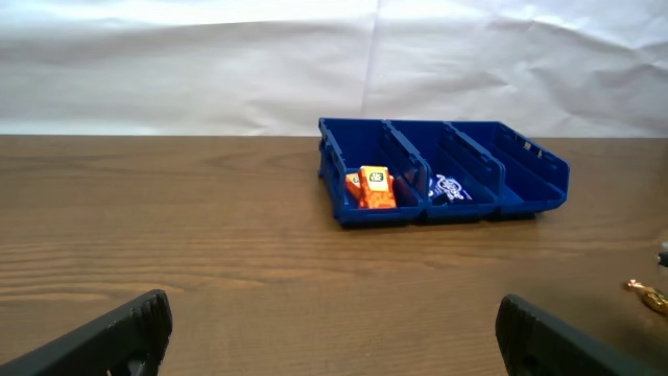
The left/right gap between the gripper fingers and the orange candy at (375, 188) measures 39 millimeters right.
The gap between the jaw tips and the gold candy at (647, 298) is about 411 millimeters.
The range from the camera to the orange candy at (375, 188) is 407 millimeters.
